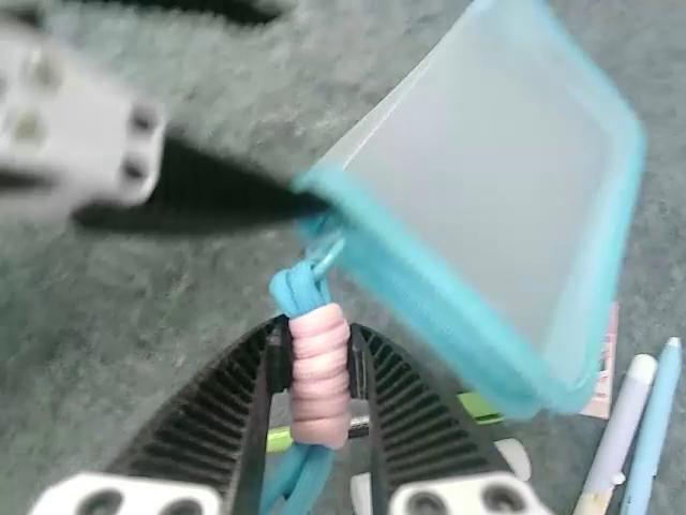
Operator: Depth to the pink sleeve near (318,398), please. I need it in centimetres. Roughly is fine. Answer in a sentence.
Robot: It's 13 centimeters away.
Operator: Which one is closer to the lens, point (609,454) or point (14,481), in this image? Answer in a sentence.
Robot: Point (14,481) is closest.
Operator: closer to camera: point (299,339) or point (180,190)? Tell me briefly.
Robot: Point (180,190).
